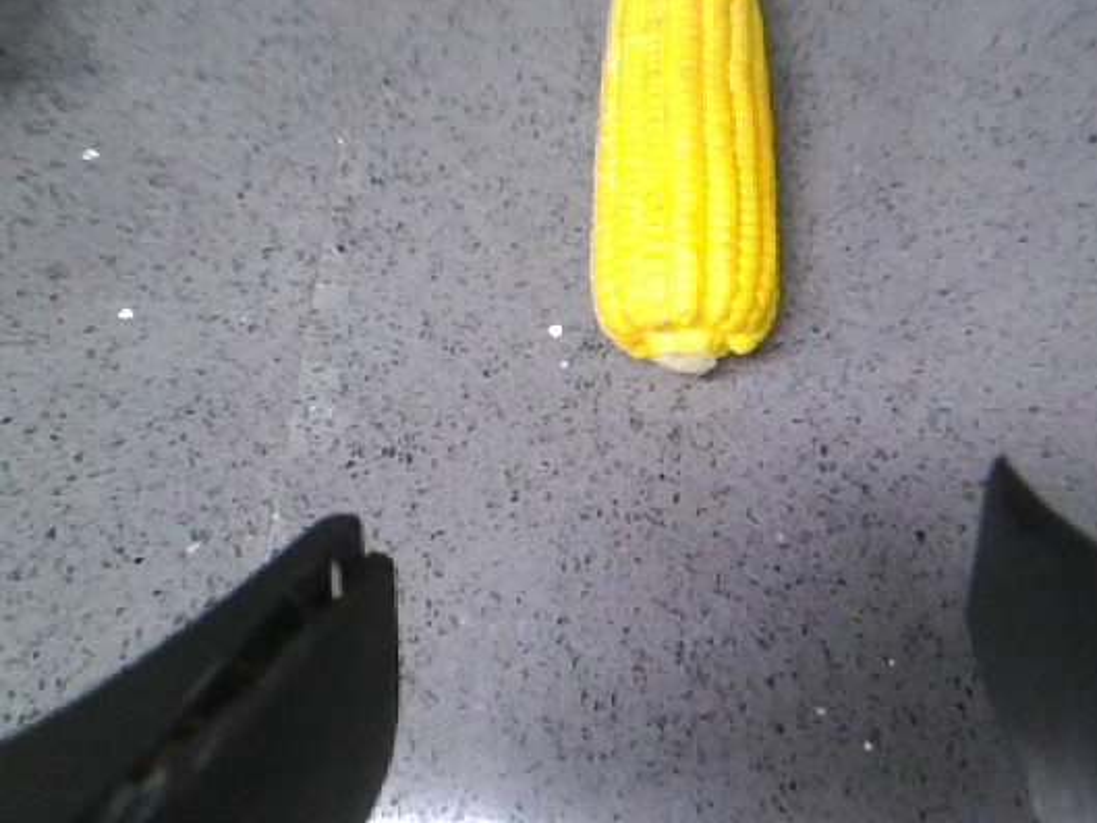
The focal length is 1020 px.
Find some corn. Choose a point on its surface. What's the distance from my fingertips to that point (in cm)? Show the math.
Where the fingertips would meet: at (683, 581), depth ≈ 11.7 cm
Corn: at (685, 247), depth ≈ 26.1 cm
Ahead = object depth − fingertip depth = 26.1 − 11.7 = 14.4 cm
Right of the fingertips ≈ 0.4 cm
Down from the fingertips ≈ -4.6 cm
Distance = √(ahead² + right² + down²) = √(14.4² + 0.4² + (-4.6)²) = 15.1 cm
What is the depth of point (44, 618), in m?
0.272
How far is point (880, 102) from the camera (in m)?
0.330
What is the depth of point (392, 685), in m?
0.116
